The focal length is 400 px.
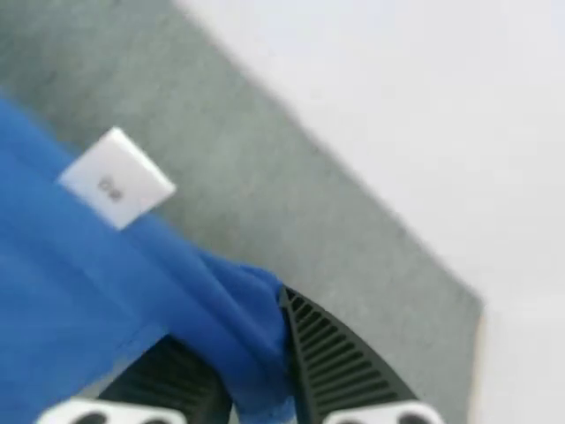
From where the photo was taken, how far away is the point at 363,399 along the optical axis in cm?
8.1

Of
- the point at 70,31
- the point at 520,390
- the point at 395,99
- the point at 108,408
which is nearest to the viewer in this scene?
the point at 108,408

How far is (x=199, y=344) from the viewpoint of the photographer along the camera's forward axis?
0.10m

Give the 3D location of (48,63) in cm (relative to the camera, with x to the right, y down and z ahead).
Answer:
(-16.1, -10.0, 26.6)

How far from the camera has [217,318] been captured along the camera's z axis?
10.4 cm

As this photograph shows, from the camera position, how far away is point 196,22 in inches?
13.54

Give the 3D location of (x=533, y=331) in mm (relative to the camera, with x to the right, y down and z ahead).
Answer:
(240, 118, 395)

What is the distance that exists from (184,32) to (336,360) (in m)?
0.33

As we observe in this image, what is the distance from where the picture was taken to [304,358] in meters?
0.09

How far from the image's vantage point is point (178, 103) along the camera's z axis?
0.32 meters

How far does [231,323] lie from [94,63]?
258 millimetres

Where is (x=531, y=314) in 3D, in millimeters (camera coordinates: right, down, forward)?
(244, 104, 407)

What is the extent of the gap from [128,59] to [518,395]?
446 millimetres

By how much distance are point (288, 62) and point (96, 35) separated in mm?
153

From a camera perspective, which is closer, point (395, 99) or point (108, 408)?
point (108, 408)

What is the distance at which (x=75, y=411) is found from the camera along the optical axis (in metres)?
0.07

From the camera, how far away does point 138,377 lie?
8.3cm

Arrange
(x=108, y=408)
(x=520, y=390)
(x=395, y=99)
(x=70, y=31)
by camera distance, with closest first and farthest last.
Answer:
1. (x=108, y=408)
2. (x=70, y=31)
3. (x=395, y=99)
4. (x=520, y=390)

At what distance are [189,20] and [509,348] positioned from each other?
0.44 metres

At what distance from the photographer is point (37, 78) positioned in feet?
0.85

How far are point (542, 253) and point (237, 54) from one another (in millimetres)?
339

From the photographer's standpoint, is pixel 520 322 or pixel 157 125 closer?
pixel 157 125

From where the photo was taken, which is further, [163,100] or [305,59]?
[305,59]
